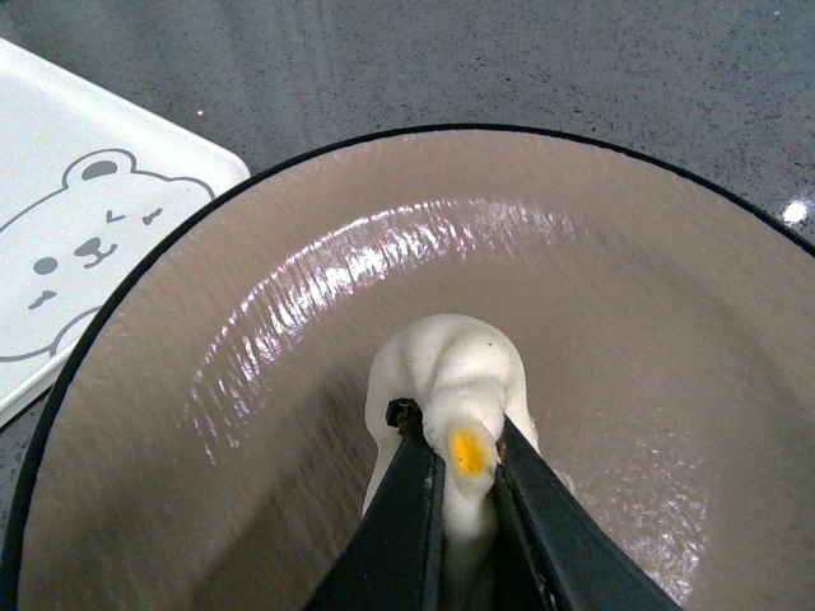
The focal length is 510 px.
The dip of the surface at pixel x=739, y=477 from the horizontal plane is 17°.
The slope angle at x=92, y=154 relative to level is 0°.
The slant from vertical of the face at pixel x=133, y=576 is 56°.
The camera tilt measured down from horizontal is 53°.
